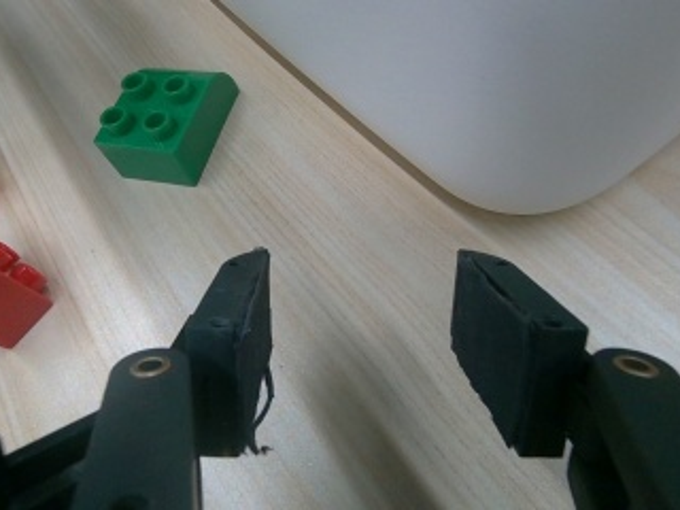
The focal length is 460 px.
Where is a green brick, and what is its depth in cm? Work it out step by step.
Pixel: (162, 124)
Opposite edges: (137, 177), (185, 71)
Apparent size = √((185 - 137)² + (177 - 71)²) = 116 px
Real size ≈ 4.1 cm
Depth = focal length · real size / apparent size = 460 · 4.1 / 116 = 16.3 cm
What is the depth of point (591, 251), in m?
0.131
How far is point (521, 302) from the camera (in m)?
0.073
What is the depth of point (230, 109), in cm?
17.8
